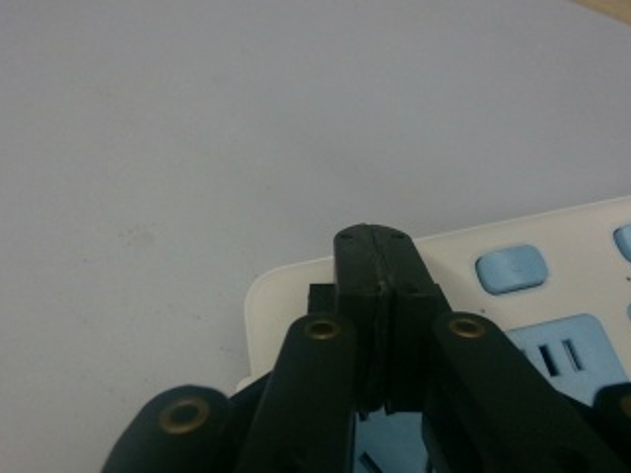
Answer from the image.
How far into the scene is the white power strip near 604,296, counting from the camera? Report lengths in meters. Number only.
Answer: 0.111
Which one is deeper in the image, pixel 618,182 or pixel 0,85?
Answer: pixel 0,85
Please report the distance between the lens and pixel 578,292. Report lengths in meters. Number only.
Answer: 0.112
